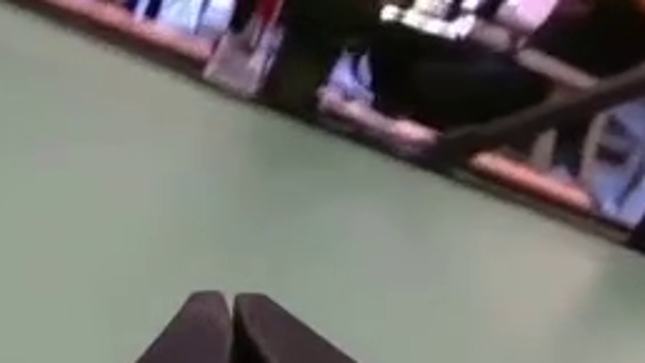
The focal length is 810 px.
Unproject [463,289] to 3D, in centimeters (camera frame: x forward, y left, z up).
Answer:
(61.7, -9.8, -7.8)

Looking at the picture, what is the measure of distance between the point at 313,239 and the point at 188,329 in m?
0.495

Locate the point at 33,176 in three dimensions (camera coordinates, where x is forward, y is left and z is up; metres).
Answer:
(0.492, 0.183, 0.003)

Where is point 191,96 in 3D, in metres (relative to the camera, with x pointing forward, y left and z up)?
(0.746, 0.123, 0.079)

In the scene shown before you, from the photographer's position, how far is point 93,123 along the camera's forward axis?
605 millimetres

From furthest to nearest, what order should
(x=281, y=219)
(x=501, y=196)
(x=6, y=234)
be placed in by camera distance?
(x=501, y=196)
(x=281, y=219)
(x=6, y=234)

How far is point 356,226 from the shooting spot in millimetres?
637

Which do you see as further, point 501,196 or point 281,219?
point 501,196

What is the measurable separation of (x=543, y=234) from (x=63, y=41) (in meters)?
0.485

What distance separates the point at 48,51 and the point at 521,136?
0.446m

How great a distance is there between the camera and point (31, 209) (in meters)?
0.457

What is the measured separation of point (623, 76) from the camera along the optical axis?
2.584 feet

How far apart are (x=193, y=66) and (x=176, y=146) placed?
0.534 feet

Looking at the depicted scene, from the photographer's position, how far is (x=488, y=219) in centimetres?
78.2

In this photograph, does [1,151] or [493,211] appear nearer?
[1,151]

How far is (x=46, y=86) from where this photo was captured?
2.068 feet

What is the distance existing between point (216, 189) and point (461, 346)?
19.9 centimetres

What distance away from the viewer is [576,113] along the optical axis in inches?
31.30

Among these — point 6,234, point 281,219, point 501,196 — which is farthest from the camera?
point 501,196

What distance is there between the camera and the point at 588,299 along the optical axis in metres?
0.701

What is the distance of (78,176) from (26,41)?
0.243m

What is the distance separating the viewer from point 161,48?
30.52 inches

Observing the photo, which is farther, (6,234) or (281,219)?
(281,219)
